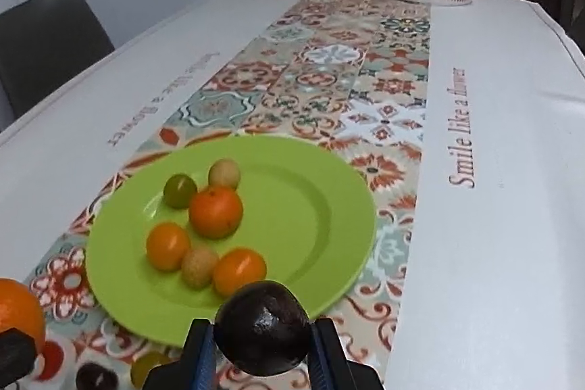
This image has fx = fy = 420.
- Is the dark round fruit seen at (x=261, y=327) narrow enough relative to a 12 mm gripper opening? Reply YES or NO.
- NO
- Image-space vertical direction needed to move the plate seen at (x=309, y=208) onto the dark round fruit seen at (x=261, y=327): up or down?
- down
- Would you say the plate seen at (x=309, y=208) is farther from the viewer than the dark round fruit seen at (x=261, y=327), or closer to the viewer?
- farther
